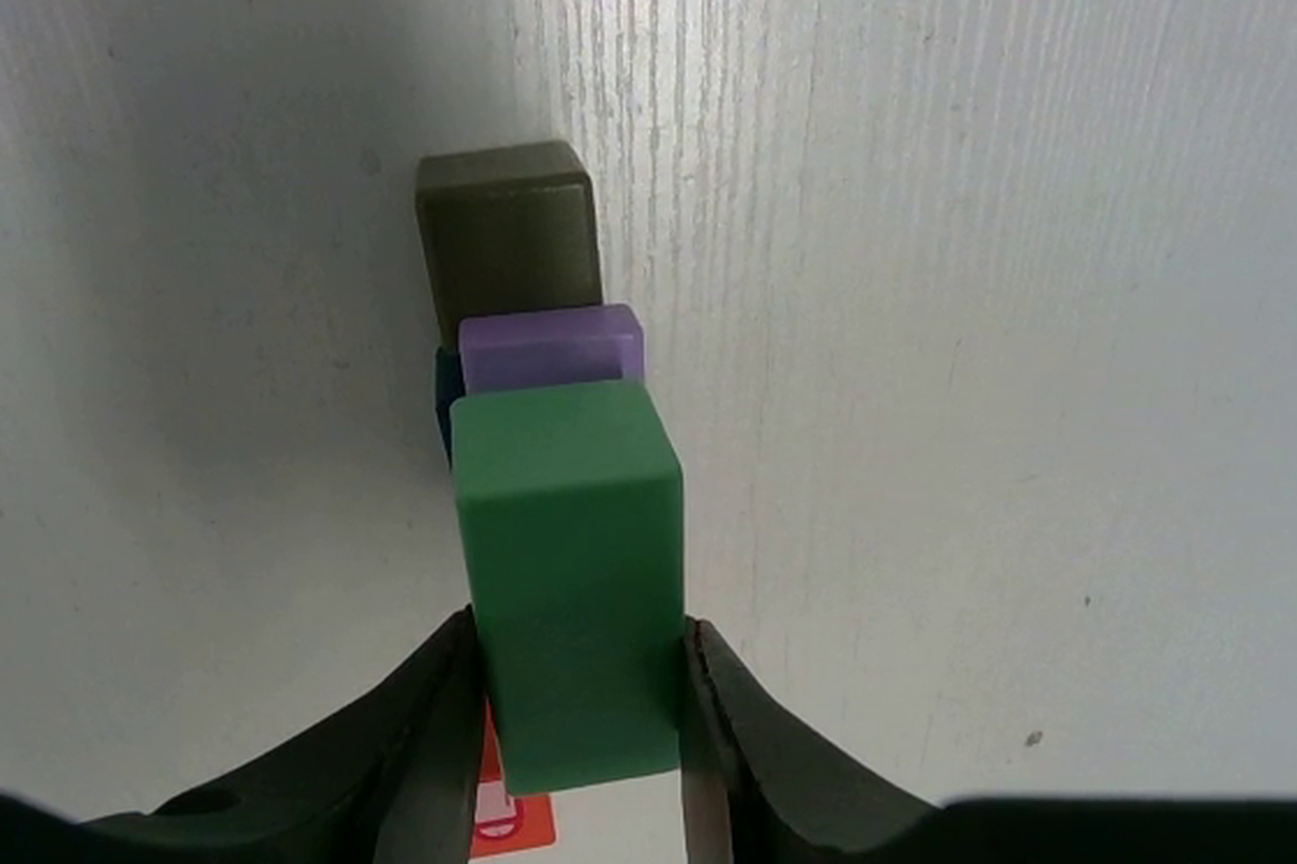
Q1. How far should the jaws open to grab the green block @ column 566, row 471?
Options: 3.0 cm | 8.3 cm | 5.0 cm
A1. 3.0 cm

Q2. What size is the green block @ column 566, row 471 along its longest edge?
Options: 3.3 cm | 6.5 cm
A2. 6.5 cm

Q3. What's the distance from my viewpoint to the green block @ column 566, row 471?
Options: 12.2 cm | 24.8 cm
A3. 12.2 cm

Q4. distance from camera to the lilac block @ column 582, row 343?
Options: 26.5 cm | 47.6 cm | 14.8 cm
A4. 14.8 cm

